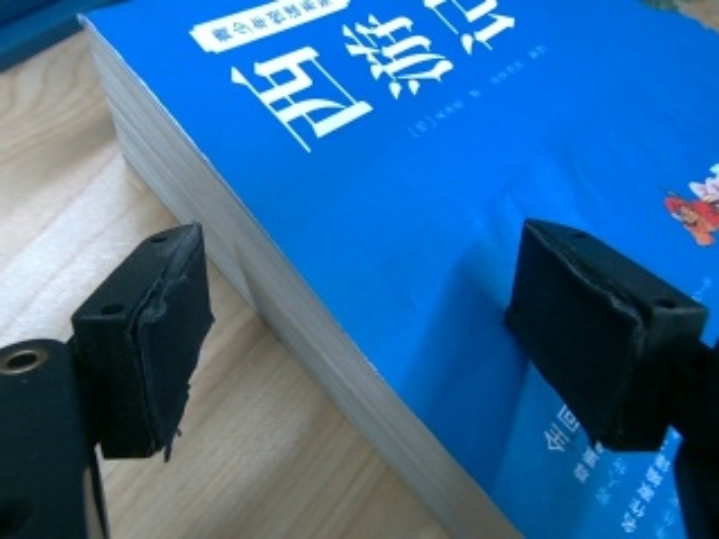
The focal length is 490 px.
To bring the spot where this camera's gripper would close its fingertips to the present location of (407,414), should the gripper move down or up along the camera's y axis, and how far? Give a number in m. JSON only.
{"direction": "down", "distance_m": 0.030}

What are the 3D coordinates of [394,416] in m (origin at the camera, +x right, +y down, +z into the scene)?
(0.006, 0.028, 0.092)

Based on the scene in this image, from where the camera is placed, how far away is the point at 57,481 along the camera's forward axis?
0.041 m

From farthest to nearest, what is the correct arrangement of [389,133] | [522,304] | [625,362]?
[389,133]
[522,304]
[625,362]

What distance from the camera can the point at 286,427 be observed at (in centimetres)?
11.4

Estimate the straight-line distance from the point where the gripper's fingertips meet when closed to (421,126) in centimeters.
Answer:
3.2

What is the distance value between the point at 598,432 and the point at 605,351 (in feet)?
0.038

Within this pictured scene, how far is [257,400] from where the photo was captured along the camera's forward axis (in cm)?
11.4

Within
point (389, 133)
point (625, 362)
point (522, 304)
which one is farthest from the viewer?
point (389, 133)

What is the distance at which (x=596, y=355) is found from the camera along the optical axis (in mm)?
69

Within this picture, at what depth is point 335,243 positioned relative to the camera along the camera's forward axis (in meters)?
0.092

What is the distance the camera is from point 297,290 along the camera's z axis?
3.63 inches

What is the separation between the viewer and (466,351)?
3.53 inches

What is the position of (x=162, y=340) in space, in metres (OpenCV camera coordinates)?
(-0.027, 0.010, 0.065)

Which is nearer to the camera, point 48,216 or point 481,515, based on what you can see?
point 481,515

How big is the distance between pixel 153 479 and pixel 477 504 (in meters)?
0.066

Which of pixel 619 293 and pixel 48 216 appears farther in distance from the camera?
pixel 48 216

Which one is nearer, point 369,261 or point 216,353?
point 369,261

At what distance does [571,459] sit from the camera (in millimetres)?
87

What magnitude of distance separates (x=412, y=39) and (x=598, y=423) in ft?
0.320

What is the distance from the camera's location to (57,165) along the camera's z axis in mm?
123

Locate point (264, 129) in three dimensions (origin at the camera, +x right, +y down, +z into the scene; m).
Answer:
(-0.019, -0.028, 0.097)

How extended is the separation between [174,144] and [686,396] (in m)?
0.096

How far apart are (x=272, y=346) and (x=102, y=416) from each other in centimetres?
6.2

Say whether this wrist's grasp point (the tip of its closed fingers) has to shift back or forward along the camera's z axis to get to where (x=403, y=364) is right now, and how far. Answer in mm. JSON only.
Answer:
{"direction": "back", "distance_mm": 21}

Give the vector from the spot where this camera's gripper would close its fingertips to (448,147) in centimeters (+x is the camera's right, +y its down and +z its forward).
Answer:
(2.2, -2.3, 0.4)

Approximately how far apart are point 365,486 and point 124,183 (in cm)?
9.9
